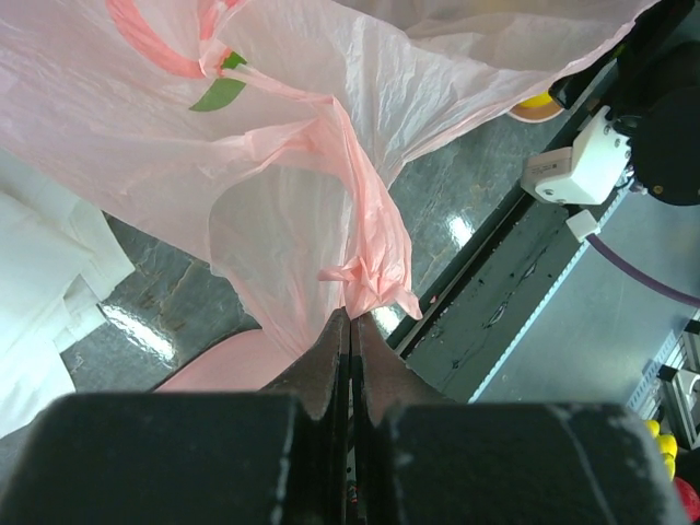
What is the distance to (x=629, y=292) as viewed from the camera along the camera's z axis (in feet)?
2.148

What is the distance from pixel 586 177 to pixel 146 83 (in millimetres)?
284

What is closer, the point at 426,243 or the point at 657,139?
the point at 657,139

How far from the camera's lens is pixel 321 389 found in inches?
3.13

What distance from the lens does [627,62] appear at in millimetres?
281

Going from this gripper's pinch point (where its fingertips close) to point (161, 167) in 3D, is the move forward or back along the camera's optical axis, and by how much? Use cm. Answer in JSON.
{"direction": "forward", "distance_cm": 6.4}

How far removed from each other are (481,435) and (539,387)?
60.5 centimetres

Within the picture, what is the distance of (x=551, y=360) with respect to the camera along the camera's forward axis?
57.2 centimetres

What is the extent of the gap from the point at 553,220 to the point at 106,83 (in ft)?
1.561

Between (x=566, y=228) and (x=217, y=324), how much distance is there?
1.417 ft

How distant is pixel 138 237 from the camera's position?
280 mm

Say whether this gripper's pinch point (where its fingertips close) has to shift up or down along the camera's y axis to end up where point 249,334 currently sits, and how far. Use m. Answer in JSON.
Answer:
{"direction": "down", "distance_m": 0.034}

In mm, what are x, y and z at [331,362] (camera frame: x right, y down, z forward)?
(-5, 22, 95)

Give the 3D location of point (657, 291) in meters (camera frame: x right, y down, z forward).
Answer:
(0.504, 0.045, 0.708)

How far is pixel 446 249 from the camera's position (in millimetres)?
433

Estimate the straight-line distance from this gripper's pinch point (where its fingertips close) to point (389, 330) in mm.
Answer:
271

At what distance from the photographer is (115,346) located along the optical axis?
0.935ft

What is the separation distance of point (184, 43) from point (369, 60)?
0.309 ft

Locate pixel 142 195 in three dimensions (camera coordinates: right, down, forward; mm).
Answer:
(-109, -35, 218)

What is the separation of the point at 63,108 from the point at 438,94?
181 mm

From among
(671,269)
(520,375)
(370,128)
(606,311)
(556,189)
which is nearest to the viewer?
(370,128)

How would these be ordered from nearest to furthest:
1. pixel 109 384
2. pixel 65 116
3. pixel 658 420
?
pixel 65 116, pixel 109 384, pixel 658 420

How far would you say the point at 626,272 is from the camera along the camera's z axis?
0.639m

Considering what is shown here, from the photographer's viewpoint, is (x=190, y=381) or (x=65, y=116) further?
(x=190, y=381)

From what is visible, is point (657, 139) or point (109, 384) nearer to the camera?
point (657, 139)

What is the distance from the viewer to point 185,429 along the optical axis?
0.031 m

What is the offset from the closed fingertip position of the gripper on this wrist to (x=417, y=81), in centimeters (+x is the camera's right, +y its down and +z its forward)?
(2.8, -9.7, 3.5)
